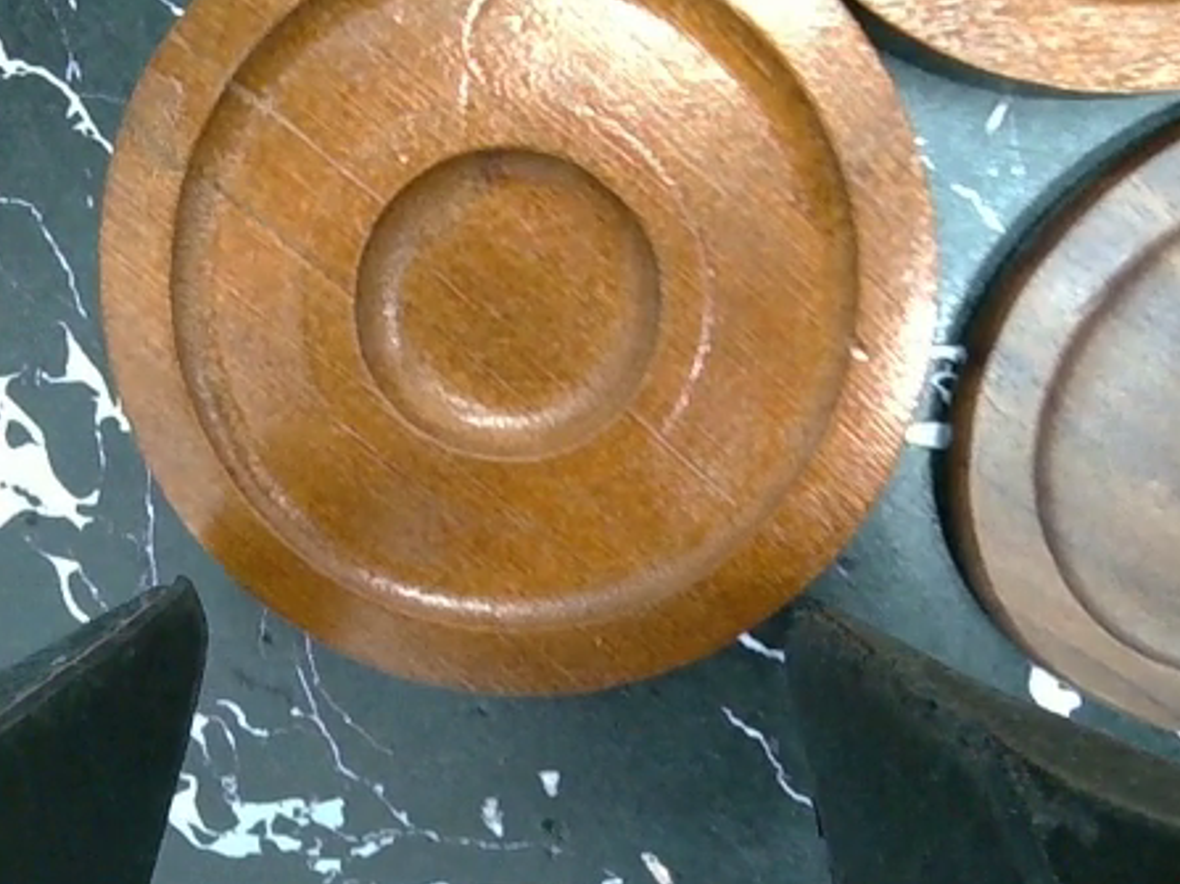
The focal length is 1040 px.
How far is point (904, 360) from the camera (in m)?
0.130
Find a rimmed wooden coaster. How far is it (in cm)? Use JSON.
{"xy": [516, 215], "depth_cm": 13.3}
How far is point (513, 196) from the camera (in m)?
0.132
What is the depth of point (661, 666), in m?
0.145
